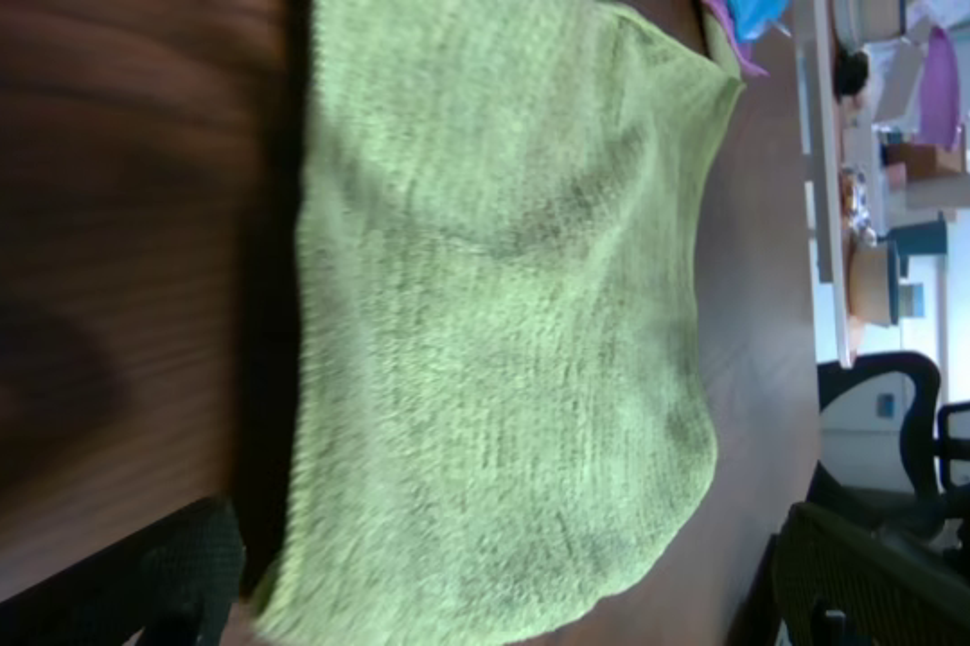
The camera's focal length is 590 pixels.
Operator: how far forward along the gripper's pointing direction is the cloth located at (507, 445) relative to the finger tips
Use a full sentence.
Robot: The fingertips would draw level with the cloth located at (507, 445) after a forward move of 10.6 centimetres.
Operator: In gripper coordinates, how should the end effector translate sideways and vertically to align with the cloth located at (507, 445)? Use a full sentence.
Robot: The alignment correction needed for the cloth located at (507, 445) in gripper coordinates is 0.3 centimetres right and 6.5 centimetres down.
